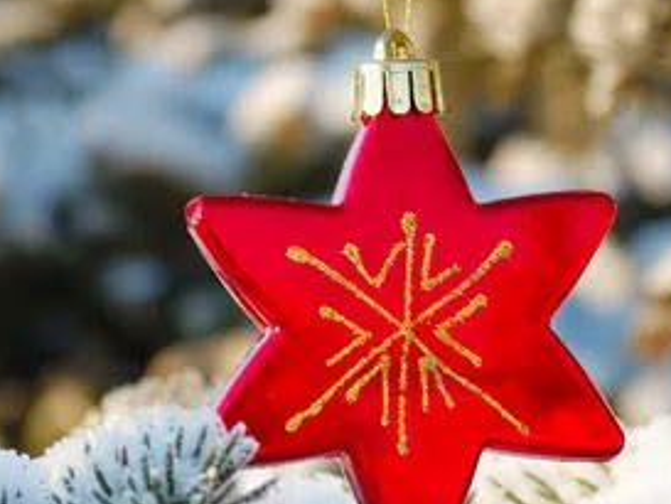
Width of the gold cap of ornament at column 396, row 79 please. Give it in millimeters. 14mm
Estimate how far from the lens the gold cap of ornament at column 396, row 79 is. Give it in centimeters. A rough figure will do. 40cm
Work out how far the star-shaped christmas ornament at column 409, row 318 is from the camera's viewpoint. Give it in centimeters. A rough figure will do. 37cm
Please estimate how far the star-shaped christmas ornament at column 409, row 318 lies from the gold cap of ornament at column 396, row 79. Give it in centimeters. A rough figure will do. 4cm
